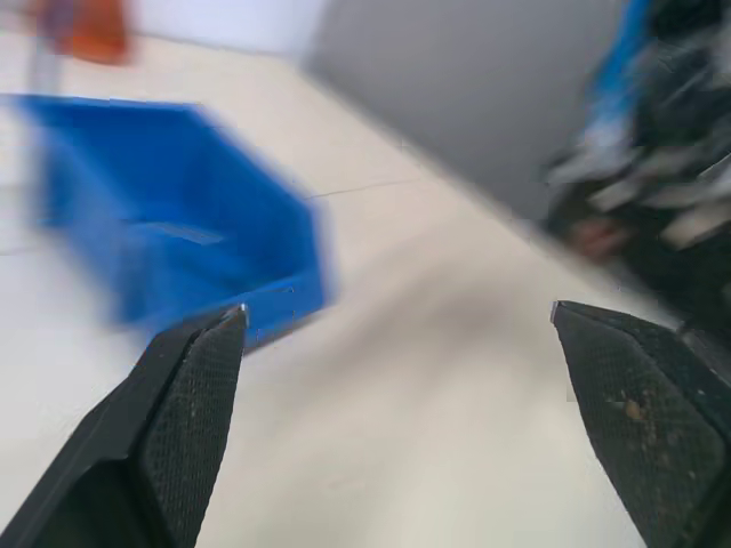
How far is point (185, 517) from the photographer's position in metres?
0.07

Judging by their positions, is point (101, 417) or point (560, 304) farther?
point (560, 304)

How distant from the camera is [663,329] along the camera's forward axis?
0.07 meters

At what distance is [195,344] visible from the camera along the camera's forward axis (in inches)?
2.95

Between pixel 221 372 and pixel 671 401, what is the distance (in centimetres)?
7.6

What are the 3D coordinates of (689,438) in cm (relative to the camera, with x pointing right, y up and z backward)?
(4.5, -2.3, -6.2)

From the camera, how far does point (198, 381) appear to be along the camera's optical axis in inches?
2.95

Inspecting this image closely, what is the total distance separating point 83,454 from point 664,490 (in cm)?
8.2

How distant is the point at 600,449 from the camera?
0.08 meters

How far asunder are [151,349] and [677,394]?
80 mm

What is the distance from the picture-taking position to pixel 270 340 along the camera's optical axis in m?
0.30

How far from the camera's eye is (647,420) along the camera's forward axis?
0.230ft

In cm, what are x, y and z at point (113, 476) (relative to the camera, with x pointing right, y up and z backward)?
(-3.2, -2.6, -5.6)

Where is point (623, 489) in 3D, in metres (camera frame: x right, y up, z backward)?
(0.044, -0.037, -0.076)

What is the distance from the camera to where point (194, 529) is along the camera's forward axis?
0.07 meters

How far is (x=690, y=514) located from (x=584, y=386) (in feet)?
0.10

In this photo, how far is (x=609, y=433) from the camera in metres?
0.08

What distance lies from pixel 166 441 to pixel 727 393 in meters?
0.08

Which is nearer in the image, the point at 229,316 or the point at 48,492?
the point at 48,492

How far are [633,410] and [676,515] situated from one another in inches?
0.62
